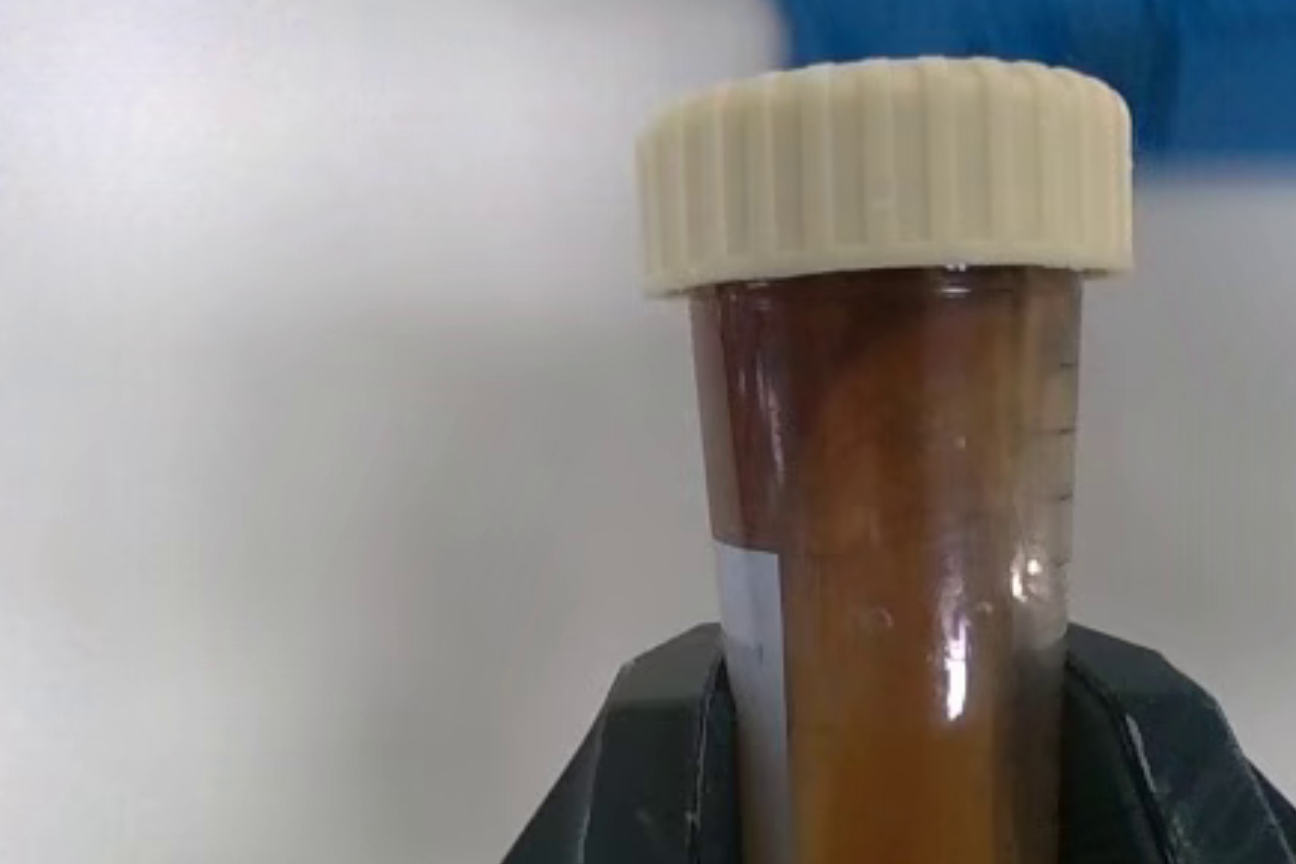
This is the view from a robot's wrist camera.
the cream cap at (x=916, y=159) real width (cm) = 1.2
the cream cap at (x=916, y=159) camera depth (cm) = 6.9
estimated 3D distance, the cream cap at (x=916, y=159) to the test tube at (x=877, y=233) (cm) = 0.5
object length the cream cap at (x=916, y=159) (cm) = 3.2
